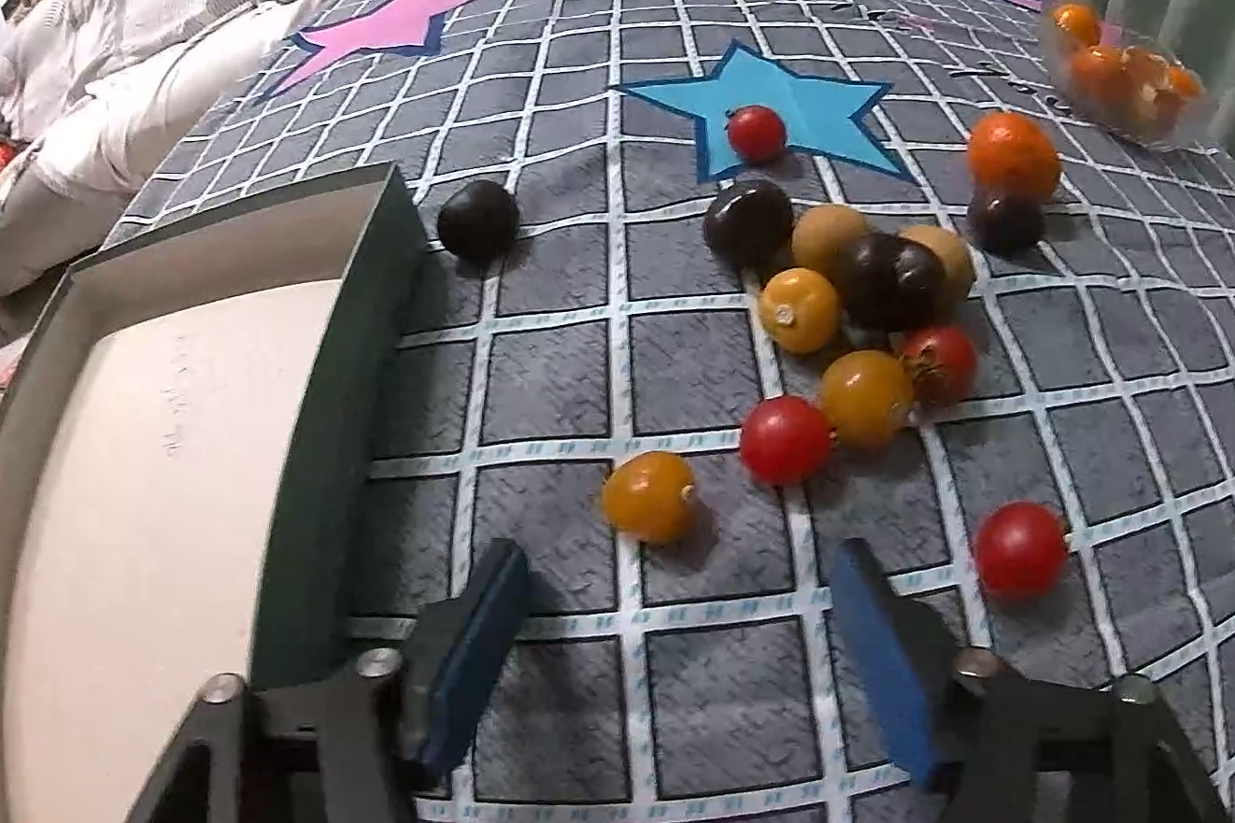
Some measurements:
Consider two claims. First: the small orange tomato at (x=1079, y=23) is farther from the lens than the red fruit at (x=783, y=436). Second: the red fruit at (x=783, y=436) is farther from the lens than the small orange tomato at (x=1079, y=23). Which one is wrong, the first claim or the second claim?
the second claim
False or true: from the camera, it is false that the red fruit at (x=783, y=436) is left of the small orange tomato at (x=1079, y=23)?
false
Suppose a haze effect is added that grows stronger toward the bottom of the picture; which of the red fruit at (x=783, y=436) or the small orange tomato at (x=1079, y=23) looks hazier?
the red fruit
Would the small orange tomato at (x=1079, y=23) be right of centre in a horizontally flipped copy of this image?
no
